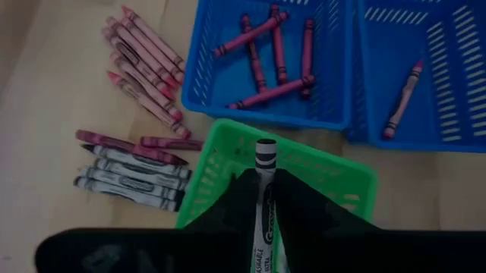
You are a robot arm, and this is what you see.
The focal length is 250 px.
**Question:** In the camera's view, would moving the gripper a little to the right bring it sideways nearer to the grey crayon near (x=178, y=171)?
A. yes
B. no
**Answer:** B

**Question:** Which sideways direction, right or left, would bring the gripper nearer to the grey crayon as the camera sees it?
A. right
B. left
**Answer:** B

